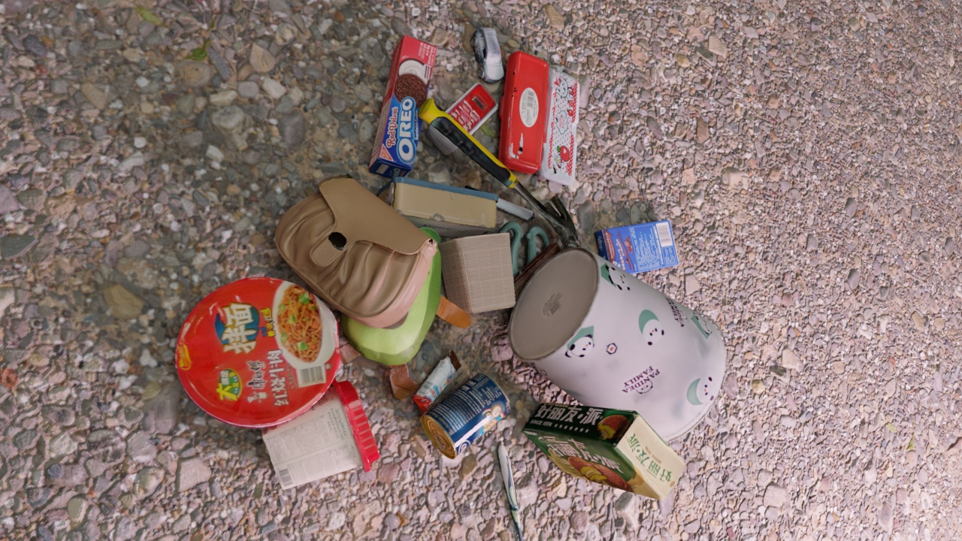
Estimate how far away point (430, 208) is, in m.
0.989
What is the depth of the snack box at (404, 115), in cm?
103.0
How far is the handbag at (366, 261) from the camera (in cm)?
88.0
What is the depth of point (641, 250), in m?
1.204
